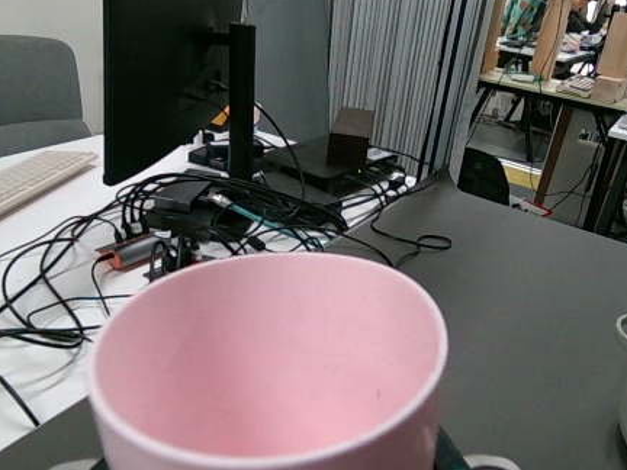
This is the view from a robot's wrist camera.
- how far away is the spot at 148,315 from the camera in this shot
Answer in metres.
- 0.121 metres
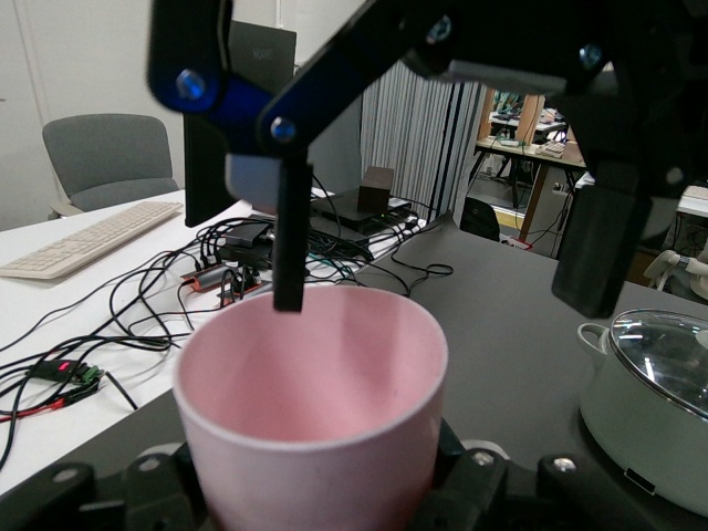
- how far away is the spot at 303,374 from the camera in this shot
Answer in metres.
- 0.144 metres
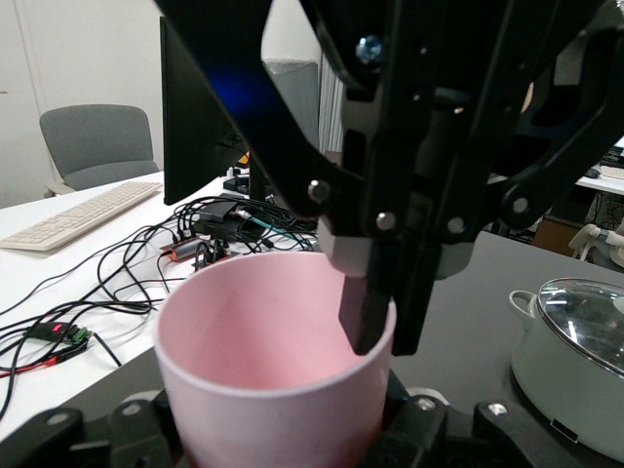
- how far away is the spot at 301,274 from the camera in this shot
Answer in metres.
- 0.138 metres
